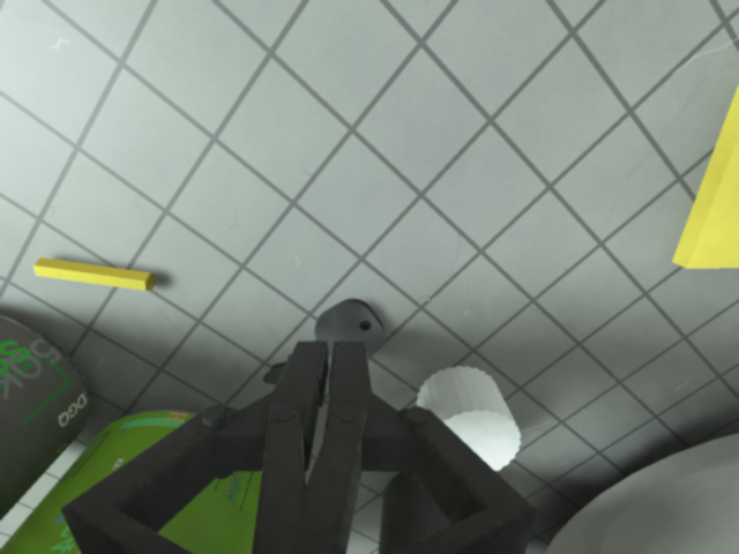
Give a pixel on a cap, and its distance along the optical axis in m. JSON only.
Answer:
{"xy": [472, 412], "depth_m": 0.109}

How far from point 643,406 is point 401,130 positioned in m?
0.14

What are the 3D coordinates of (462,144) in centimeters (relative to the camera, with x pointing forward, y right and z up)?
(9.7, 2.6, 3.7)

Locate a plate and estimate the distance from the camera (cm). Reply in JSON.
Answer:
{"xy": [665, 510], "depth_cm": 15.9}

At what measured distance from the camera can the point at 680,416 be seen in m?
0.14

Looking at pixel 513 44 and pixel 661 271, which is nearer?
pixel 513 44

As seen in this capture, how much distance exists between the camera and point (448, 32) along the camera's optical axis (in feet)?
0.28

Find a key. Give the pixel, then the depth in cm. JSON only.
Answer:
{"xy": [342, 329], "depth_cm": 11.7}

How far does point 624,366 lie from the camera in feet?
0.43

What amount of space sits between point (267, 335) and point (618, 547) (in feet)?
0.65

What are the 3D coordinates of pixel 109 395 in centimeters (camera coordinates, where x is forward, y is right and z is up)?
(13.1, -9.8, -4.5)

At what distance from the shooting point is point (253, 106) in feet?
0.30

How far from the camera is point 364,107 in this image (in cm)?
9.3

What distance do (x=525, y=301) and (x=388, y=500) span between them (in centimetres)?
10.0

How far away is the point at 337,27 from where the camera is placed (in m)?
0.09

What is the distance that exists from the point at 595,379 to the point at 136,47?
0.18 meters

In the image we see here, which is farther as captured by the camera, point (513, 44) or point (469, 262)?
point (469, 262)

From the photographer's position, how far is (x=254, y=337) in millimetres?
122

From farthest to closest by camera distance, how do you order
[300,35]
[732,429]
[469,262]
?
[732,429] > [469,262] > [300,35]

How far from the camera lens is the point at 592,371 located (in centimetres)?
13.1
